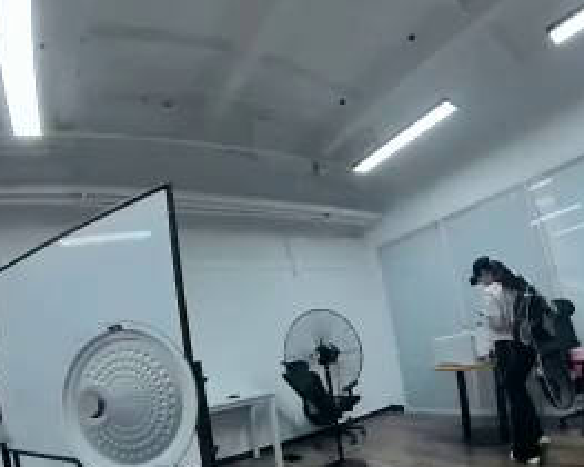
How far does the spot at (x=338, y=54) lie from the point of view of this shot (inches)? The estimated depth of the spot at (x=338, y=54) from the camera is 129.6 inches.
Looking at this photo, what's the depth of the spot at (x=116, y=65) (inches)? From where the picture was taken, the spot at (x=116, y=65) is about 108.2 inches away.
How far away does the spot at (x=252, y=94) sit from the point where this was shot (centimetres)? The estimated depth of the spot at (x=252, y=94) from the camera is 358.7 centimetres.
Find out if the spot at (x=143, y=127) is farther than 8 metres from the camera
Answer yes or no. No.
